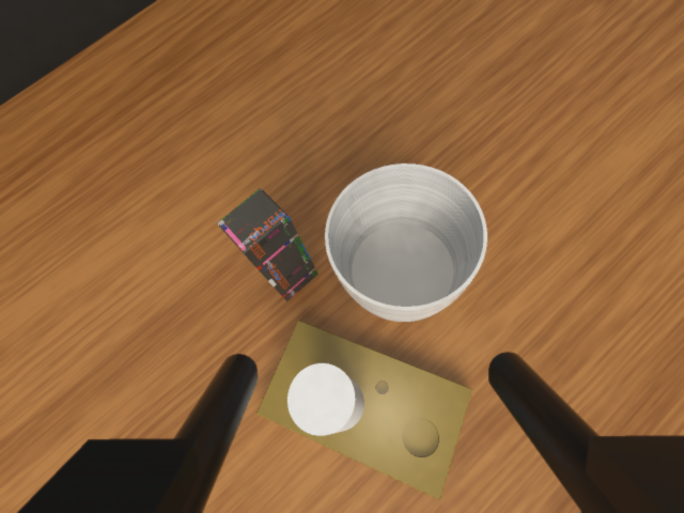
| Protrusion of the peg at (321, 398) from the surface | 6.4cm |
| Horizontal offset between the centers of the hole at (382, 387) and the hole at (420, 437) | 3.4cm |
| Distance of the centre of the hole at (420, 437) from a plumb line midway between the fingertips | 3.2cm |
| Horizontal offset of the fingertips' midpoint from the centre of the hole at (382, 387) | 0.2cm |
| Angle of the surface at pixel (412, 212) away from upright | 11° |
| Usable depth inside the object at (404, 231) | 6.0cm |
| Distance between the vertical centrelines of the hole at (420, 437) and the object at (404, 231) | 10.2cm |
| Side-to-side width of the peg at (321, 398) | 3.0cm |
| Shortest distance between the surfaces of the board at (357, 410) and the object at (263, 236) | 1.9cm |
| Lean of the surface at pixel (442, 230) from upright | 12° |
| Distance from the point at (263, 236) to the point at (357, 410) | 9.7cm |
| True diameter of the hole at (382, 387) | 0.8cm |
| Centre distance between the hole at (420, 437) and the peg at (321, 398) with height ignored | 5.0cm |
